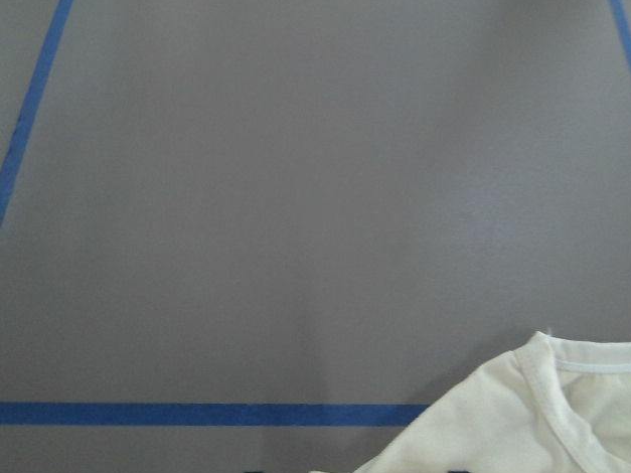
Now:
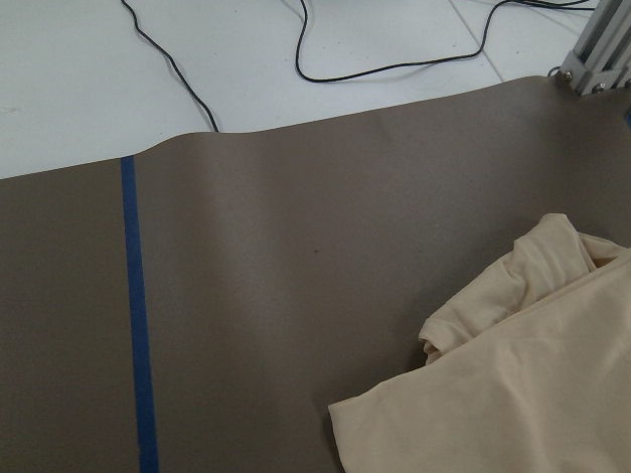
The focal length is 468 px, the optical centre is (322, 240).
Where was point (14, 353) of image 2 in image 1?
out of view
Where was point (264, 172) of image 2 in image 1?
out of view
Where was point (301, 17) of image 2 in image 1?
out of view
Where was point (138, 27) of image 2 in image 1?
out of view
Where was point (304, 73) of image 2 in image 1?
out of view
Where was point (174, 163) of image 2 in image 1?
out of view
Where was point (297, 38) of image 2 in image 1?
out of view
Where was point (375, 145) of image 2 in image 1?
out of view
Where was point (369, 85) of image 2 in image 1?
out of view
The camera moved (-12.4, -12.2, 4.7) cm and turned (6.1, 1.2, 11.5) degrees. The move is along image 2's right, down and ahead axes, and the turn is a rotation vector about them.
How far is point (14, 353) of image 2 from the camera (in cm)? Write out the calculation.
Match in image 1: out of view, so can't triangulate
Estimated depth ≈ 28.1 cm
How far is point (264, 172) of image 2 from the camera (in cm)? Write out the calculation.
Match in image 1: out of view, so can't triangulate
Estimated depth ≈ 35.1 cm
